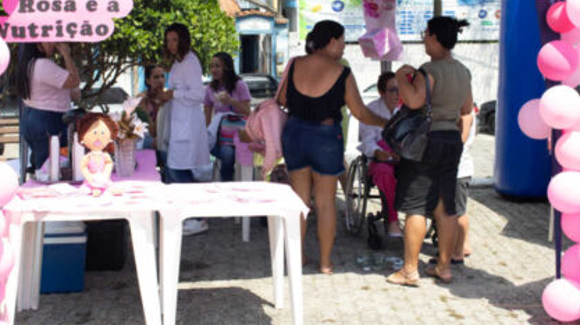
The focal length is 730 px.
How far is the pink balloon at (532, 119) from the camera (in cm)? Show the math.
Edge pixels: (529, 100), (545, 139)
Real span ≈ 26.2 cm
Span in the image = √((545 − 529)² + (139 − 100)²) = 42 px
Depth = focal length × real span ÷ span in the image = 730 × 26.2 ÷ 42 = 455.4 cm
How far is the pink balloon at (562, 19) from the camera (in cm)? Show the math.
Edge pixels: (553, 3), (564, 33)
Real span ≈ 18.8 cm
Span in the image = √((564 − 553)² + (33 − 3)²) = 32 px
Depth = focal length × real span ÷ span in the image = 730 × 18.8 ÷ 32 = 428.9 cm
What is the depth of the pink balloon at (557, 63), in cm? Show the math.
Edge pixels: (537, 60), (578, 60)
Real span ≈ 24.5 cm
Span in the image = 578 − 537 = 41 px
Depth = focal length × real span ÷ span in the image = 730 × 24.5 ÷ 41 = 436.2 cm
